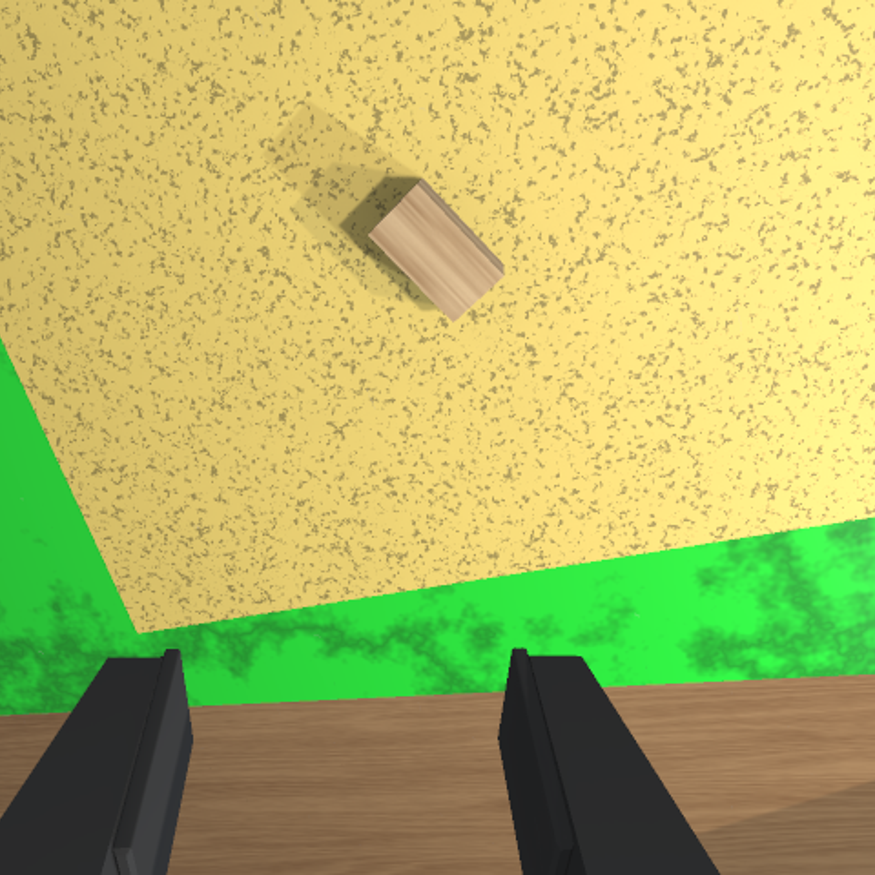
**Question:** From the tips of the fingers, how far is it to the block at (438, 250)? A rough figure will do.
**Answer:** 245 mm.

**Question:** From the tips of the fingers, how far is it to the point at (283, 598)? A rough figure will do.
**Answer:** 335 mm.

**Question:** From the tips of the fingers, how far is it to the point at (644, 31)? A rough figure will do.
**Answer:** 292 mm.

